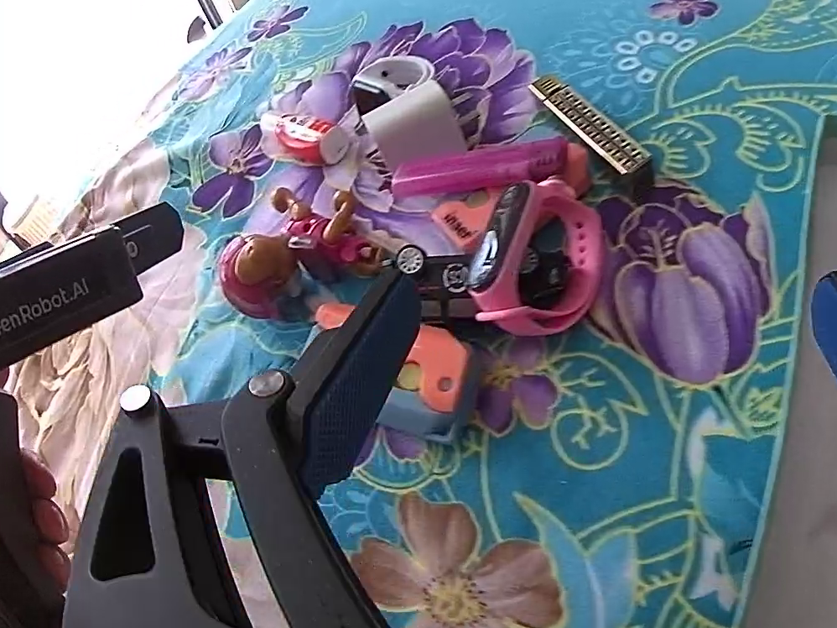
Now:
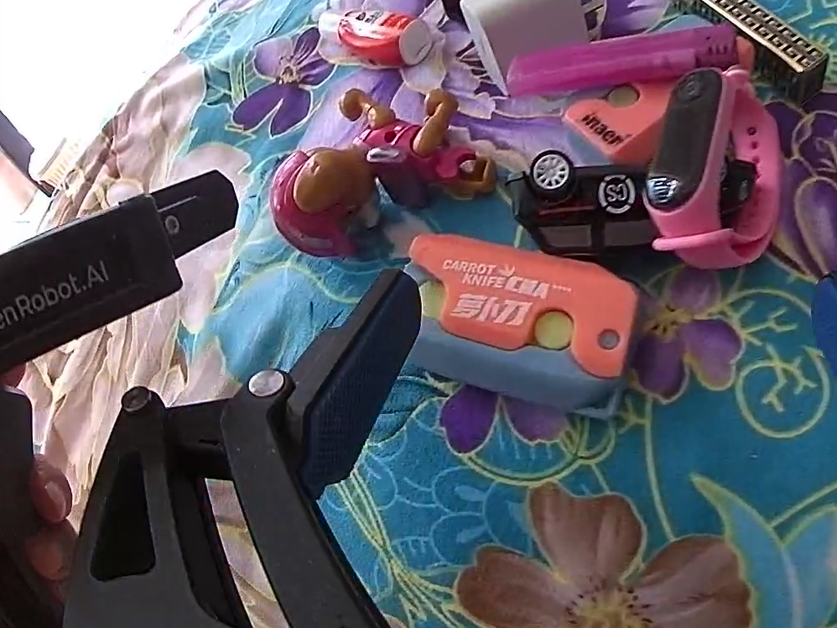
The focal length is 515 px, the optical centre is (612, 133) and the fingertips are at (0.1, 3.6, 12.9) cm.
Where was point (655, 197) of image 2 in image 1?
[474, 282]
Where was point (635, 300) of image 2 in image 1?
[466, 357]
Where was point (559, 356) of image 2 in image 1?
[413, 396]
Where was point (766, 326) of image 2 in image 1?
[579, 381]
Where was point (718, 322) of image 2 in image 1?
[542, 378]
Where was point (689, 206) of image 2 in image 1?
[493, 289]
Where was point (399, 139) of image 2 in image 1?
[313, 230]
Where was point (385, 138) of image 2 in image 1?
[303, 228]
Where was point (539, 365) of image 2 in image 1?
[399, 401]
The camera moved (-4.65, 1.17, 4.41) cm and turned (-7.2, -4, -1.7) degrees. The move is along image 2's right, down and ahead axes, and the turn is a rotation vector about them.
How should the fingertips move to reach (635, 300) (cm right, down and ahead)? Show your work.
In image 1: (466, 357)
Lens distortion: too large to triangulate
Depth ≈ 12.7 cm
Right of the camera ≈ 0.6 cm
Down from the camera ≈ 4.3 cm
From the fingertips = (right, down, depth) - fingertips = (0.6, 4.3, 12.7) - (0.1, 3.6, 12.9) = (0.5, 0.7, -0.2) cm
Would closing now pinch that exact spot? yes
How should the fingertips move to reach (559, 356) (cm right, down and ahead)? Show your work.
In image 1: (413, 396)
Lens distortion: too large to triangulate
Depth ≈ 12.1 cm
Right of the camera ≈ -1.3 cm
Down from the camera ≈ 5.6 cm
From the fingertips = (right, down, depth) - fingertips = (-1.3, 5.6, 12.1) - (0.1, 3.6, 12.9) = (-1.4, 2.0, -0.8) cm
Would closing now pinch that exact spot? maybe
